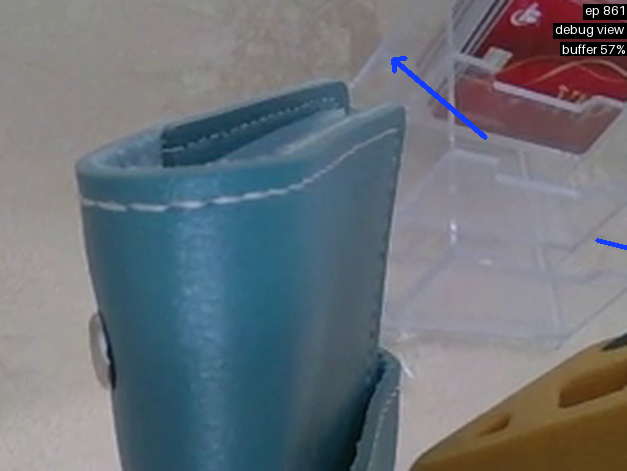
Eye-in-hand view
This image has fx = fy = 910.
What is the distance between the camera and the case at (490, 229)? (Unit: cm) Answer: around 39.3 cm
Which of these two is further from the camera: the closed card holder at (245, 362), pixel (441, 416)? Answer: pixel (441, 416)
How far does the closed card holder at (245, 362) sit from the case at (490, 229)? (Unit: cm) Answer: around 32.9 cm
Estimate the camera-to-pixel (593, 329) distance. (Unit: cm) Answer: around 41.5 cm
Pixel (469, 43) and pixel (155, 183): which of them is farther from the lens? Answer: pixel (469, 43)
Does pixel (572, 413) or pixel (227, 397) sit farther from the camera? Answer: pixel (572, 413)
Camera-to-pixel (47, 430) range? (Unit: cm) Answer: around 24.7 cm
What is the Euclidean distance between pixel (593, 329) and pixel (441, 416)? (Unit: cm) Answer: around 10.8 cm
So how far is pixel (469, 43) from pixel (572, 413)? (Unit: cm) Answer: around 22.8 cm
